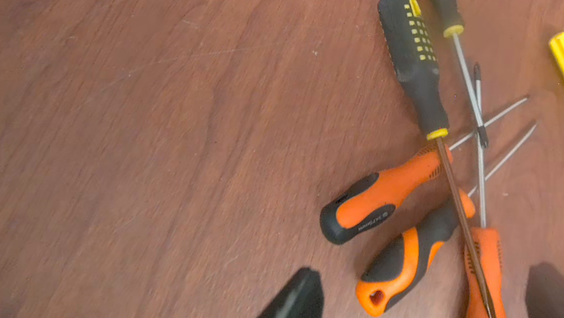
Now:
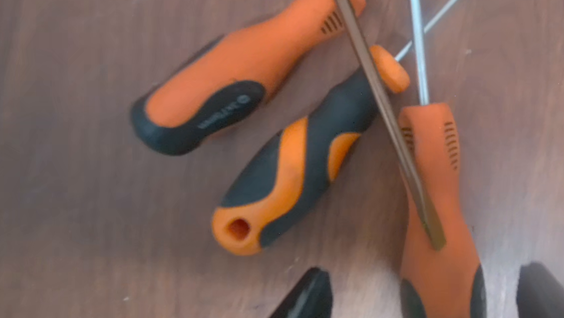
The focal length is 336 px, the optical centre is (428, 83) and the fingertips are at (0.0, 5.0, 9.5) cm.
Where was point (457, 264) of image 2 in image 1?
out of view
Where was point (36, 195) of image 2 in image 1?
[232, 261]
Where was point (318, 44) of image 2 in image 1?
[423, 183]
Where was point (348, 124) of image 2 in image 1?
[441, 236]
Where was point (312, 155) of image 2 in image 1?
[421, 254]
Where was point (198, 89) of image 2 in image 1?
[367, 207]
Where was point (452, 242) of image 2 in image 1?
out of view
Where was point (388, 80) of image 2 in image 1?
[465, 211]
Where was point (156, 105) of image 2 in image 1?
[342, 213]
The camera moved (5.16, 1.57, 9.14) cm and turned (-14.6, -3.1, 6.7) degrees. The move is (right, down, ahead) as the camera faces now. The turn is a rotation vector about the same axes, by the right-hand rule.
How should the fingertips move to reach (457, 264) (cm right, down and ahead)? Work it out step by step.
Same point in image 1: out of view, so can't triangulate
Depth: about 11.0 cm
Right of the camera: about 1.0 cm
Down from the camera: about 5.5 cm
From the fingertips = (right, down, depth) - fingertips = (1.0, 5.5, 11.0) - (0.0, 5.0, 9.5) = (1.0, 0.5, 1.5) cm
Between the fingers? maybe
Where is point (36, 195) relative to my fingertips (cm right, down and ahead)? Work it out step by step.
Same point in image 1: (232, 261)
Lens distortion: small
Without the rotation = (232, 261) rotated by (14.6, 3.1, -6.7) degrees = (288, 177)
Parallax in x = 288 - 36 = 252 px
Pixels from centre = 288 - 428 = -140 px
Depth = (focal length * move right - pixels from centre * move ahead) / parallax = (336 * 5.16 - (-140) * 9.14) / 252 = (1733.76 - (-1279.6)) / 252 = 3013.36 / 252 = 12.0 cm
Right of the camera: about -14.1 cm
Down from the camera: about 3.7 cm
From the fingertips = (right, down, depth) - fingertips = (-14.1, 3.7, 12.0) - (0.0, 5.0, 9.5) = (-14.1, -1.3, 2.5) cm
Between the fingers? no
